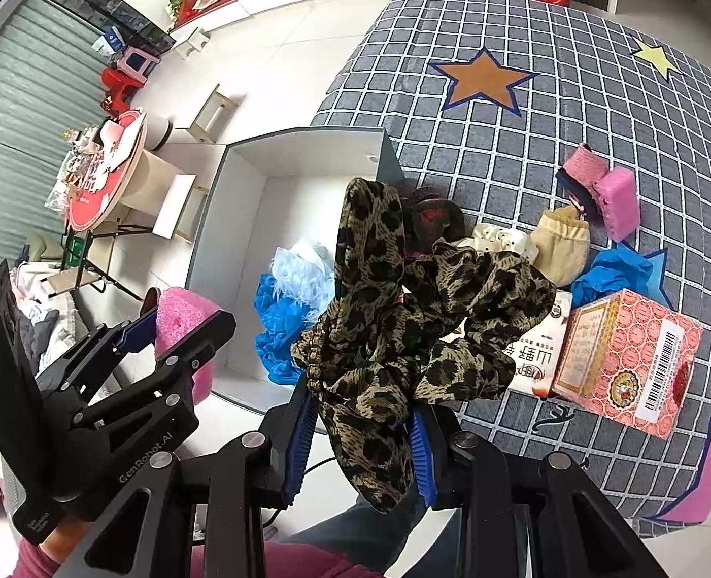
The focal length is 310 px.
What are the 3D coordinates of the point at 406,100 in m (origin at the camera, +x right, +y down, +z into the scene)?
(0.070, -0.265, 0.378)

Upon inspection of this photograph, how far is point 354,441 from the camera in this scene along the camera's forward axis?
3.69 inches

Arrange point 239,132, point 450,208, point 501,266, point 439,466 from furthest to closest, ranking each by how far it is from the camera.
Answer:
1. point 239,132
2. point 450,208
3. point 501,266
4. point 439,466

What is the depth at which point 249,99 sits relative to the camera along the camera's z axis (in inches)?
53.20

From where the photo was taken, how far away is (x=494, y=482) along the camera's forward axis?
0.186ft

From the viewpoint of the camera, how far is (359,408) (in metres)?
0.09

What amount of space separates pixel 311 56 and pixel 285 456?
174.1 cm

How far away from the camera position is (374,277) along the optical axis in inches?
3.68

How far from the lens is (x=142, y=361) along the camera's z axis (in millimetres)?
1302

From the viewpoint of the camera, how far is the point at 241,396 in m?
0.30

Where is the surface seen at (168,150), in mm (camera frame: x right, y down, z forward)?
(-1131, -845, 1521)

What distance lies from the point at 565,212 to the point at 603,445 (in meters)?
0.25

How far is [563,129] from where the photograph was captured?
296mm

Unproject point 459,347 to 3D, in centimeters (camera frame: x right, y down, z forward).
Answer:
(3.2, 1.8, 9.2)

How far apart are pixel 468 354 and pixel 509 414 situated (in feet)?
0.80

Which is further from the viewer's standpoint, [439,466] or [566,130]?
[566,130]

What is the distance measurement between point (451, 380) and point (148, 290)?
165.0 cm

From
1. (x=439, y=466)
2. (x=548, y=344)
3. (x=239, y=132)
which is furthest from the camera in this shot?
(x=239, y=132)

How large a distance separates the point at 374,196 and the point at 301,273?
0.26m

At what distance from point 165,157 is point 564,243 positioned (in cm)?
199.1

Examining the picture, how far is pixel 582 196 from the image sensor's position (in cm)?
25.2

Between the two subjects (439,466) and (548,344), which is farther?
(548,344)

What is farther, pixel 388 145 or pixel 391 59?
pixel 391 59
